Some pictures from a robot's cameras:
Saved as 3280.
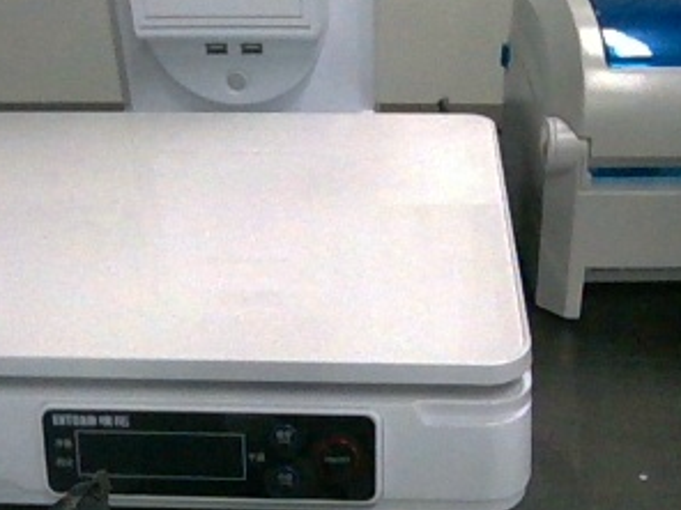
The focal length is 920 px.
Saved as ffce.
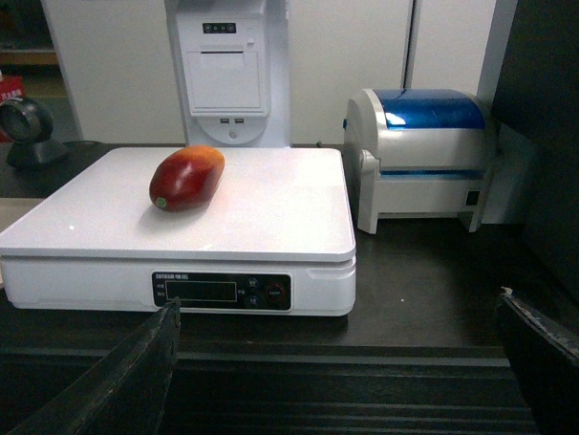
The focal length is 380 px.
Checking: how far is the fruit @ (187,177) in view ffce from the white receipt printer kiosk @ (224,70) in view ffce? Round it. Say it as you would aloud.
ten inches
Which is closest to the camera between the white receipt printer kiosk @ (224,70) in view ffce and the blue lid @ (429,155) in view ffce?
the blue lid
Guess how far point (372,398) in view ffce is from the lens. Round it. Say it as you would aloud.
sixteen inches
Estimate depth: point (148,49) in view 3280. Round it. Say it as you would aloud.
twenty-six inches
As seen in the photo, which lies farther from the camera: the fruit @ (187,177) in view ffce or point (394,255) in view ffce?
point (394,255) in view ffce
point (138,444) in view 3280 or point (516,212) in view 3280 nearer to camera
point (138,444) in view 3280
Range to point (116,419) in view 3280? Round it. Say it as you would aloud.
fourteen inches
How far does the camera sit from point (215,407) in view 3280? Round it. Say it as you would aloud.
fourteen inches
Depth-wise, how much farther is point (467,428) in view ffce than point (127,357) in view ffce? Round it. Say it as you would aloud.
thirteen inches
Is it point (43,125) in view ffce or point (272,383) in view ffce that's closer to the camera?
point (272,383) in view ffce
